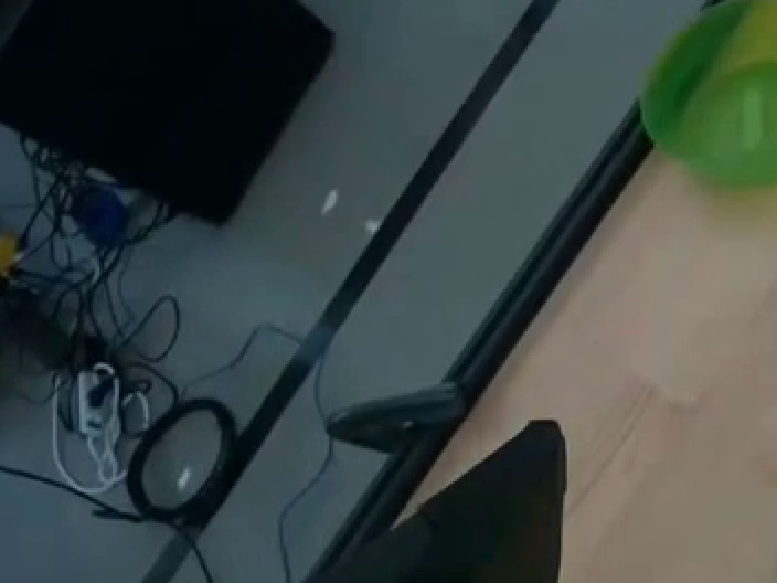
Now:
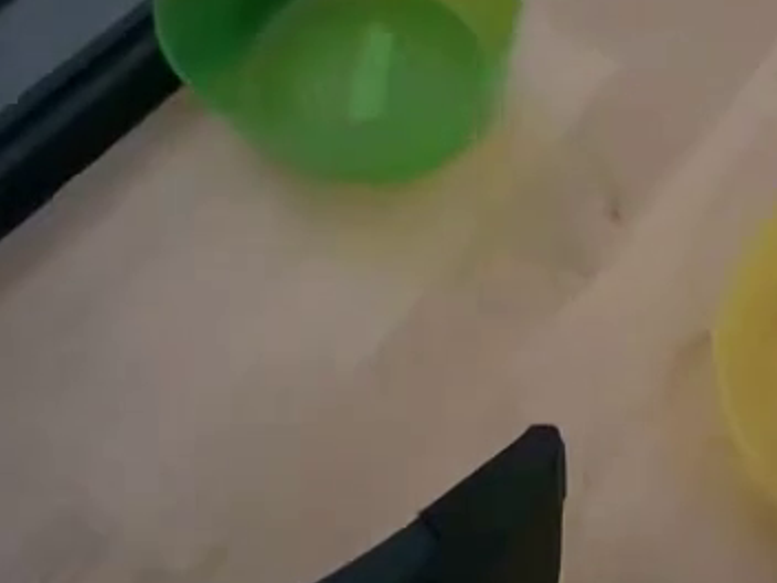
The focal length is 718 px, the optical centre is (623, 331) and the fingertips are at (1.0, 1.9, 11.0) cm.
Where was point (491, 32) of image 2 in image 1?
out of view
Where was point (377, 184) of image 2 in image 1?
[762, 186]
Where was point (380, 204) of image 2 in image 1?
[765, 198]
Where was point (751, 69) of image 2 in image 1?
out of view
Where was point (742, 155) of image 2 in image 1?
out of view
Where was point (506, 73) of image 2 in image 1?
out of view
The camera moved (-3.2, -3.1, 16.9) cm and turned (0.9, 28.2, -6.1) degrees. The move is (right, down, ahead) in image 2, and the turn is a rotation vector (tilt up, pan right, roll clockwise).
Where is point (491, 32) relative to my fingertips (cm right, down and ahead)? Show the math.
Match in image 1: out of view, so can't triangulate
Depth ~ 28.3 cm
Right of the camera ~ -5.3 cm
Down from the camera ~ -11.9 cm
Offset = (right, down, depth) - fingertips = (-5.3, -11.9, 28.3) - (1.0, 1.9, 11.0) = (-6.3, -13.8, 17.3) cm
Between the fingers? no
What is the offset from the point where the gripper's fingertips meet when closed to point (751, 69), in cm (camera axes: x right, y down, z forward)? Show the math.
Match in image 1: out of view, so can't triangulate
Depth ~ 29.8 cm
Right of the camera = (x - centre x) * depth / focal length = (751 - 623) * 29.8 / 718 = 5.3 cm
Down from the camera = (y - centre y) * depth / focal length = (69 - 331) * 29.8 / 718 = -10.9 cm
Offset = (right, down, depth) - fingertips = (5.3, -10.9, 29.8) - (1.0, 1.9, 11.0) = (4.3, -12.8, 18.8) cm
Between the fingers? no
